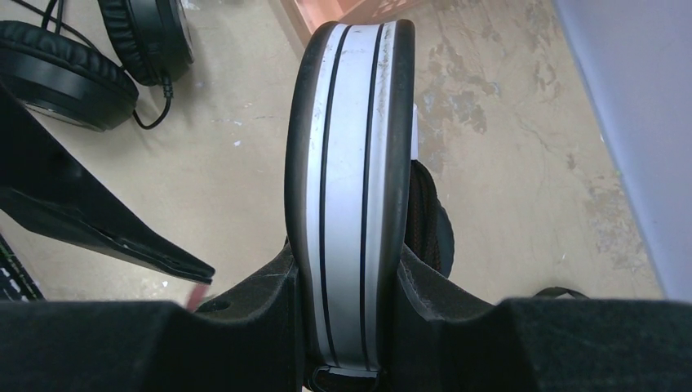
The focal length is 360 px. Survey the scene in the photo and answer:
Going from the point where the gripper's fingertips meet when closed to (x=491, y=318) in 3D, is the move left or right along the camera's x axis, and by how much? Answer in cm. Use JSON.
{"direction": "right", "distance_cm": 1.7}

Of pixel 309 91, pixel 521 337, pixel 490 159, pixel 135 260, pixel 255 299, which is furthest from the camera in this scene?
pixel 490 159

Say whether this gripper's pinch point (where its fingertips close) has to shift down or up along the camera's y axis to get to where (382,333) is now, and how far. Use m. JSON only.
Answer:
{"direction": "down", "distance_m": 0.025}

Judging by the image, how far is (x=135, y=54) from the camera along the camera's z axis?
28.2cm

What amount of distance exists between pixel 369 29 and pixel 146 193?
33.2 centimetres

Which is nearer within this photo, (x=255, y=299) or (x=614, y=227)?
(x=255, y=299)

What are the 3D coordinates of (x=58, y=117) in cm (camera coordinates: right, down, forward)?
(-25.0, -7.2, 29.8)

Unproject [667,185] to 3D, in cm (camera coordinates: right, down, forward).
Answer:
(44.9, -2.3, 49.9)

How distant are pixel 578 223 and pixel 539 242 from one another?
73 mm

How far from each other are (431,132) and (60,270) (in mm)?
426

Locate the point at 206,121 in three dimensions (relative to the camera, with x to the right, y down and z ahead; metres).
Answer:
(-0.156, -0.086, 0.375)

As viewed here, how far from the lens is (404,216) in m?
0.099

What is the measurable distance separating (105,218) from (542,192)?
0.513 m

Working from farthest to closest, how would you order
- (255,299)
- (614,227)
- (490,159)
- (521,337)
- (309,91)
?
(614,227)
(490,159)
(309,91)
(255,299)
(521,337)

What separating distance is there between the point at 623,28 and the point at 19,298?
29.31 inches

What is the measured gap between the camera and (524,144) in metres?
0.483

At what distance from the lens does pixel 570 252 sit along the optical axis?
0.509 meters

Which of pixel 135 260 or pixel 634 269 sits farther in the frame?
pixel 634 269

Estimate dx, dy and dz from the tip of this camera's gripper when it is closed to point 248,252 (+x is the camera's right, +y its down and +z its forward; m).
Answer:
(-0.113, 0.041, 0.240)

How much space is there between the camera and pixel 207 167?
37.6cm

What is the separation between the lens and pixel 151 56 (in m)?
0.285

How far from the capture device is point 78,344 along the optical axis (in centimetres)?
3.1

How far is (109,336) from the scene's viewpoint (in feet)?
0.105

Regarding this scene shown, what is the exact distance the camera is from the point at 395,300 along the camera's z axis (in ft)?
0.336

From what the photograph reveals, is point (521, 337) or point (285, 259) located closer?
point (521, 337)

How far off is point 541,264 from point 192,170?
0.467 meters

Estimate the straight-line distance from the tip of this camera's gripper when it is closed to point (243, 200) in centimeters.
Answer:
26.5
